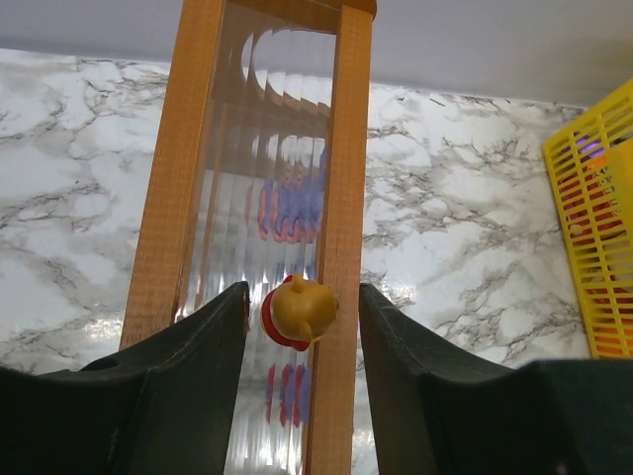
Prompt: How much farther from the camera is the point at (328, 307) than the point at (15, 420) in inches?
Response: Depth difference is 4.1 inches.

Prompt: what depth is the point at (493, 233) at
I need it in inches.
Response: 23.4 inches, roughly.

Prompt: What's the straight distance from the point at (292, 137) over to the point at (62, 275) in inches?
Response: My estimate is 13.5 inches.

Prompt: i need the depth for the point at (292, 137)
I need it in inches.
Response: The point at (292, 137) sits about 8.1 inches away.

Prompt: Distance of the point at (185, 449) from the lens in inches?
Response: It's 3.1 inches away.

